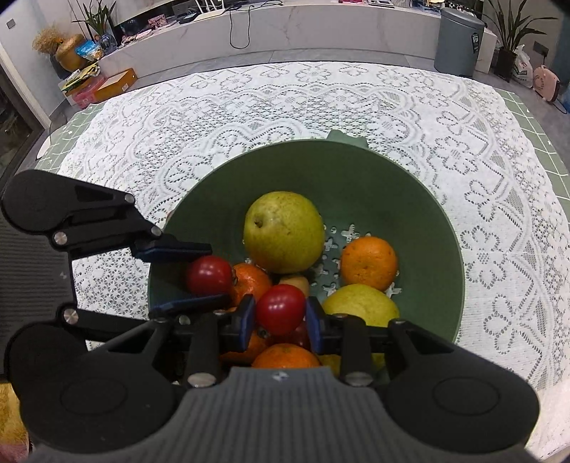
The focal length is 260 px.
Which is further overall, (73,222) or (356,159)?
(356,159)

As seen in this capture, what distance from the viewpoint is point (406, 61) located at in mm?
1153

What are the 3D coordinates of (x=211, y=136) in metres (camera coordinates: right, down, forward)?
(-0.097, -0.143, 0.343)

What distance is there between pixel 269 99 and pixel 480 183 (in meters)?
0.317

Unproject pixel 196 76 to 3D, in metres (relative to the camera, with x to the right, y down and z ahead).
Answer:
(-0.174, -0.340, 0.459)

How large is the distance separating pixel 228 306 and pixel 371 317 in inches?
3.70

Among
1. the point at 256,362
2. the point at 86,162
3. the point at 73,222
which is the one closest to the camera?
the point at 73,222

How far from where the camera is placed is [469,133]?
0.285m

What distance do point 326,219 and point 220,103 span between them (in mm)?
285

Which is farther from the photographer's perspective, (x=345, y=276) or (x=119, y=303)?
(x=119, y=303)

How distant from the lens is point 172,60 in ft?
4.686

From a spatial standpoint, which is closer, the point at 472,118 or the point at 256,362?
the point at 256,362

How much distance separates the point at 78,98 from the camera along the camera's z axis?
1485mm

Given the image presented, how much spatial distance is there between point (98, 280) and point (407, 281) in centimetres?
32.0

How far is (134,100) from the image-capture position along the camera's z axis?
470 millimetres

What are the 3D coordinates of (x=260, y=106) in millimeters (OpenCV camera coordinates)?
(-30, -196, 359)

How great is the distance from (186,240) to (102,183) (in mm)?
275

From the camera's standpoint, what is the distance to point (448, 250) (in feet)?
0.467

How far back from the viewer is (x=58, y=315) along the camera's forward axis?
81 millimetres

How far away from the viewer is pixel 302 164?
20.4 centimetres

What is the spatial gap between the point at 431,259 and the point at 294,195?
10.8cm

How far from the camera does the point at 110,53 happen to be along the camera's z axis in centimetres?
136.9

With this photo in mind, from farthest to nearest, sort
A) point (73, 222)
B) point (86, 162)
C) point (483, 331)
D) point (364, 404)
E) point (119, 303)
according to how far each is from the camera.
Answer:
1. point (86, 162)
2. point (119, 303)
3. point (483, 331)
4. point (73, 222)
5. point (364, 404)
